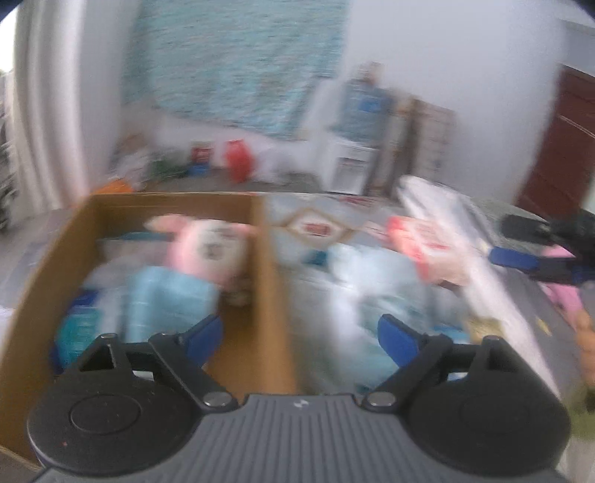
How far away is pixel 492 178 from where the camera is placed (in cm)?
202.3

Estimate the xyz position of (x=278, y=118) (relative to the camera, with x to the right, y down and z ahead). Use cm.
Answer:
(-14.7, -88.6, 166.1)

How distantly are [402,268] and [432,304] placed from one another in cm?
10.1

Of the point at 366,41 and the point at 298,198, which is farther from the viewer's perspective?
the point at 366,41

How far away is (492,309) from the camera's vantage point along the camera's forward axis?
0.419m

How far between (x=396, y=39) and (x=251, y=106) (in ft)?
3.493

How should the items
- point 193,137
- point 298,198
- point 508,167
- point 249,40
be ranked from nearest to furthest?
point 298,198 < point 249,40 < point 193,137 < point 508,167

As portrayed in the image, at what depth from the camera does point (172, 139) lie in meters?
1.622

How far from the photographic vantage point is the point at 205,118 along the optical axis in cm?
157.4

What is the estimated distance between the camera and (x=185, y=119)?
1.554 metres

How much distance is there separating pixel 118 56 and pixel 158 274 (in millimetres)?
1726

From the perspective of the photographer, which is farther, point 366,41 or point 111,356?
point 366,41

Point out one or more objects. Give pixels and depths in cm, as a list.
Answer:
- pink-red package (420,238): 53.7 cm
- white bag (446,201): 67.8 cm
- red container (238,160): 166.4 cm
- patterned cloth (316,227): 59.1 cm
- light blue soft pack (164,305): 29.5 cm
- brown cardboard box (167,206): 38.7 cm

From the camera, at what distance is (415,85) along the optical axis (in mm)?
1508

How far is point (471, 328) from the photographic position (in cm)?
39.1

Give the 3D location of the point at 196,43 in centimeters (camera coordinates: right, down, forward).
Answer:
(-63.7, -128.0, 124.1)

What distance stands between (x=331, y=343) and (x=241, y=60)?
5.688 feet

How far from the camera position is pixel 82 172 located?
3.573 feet
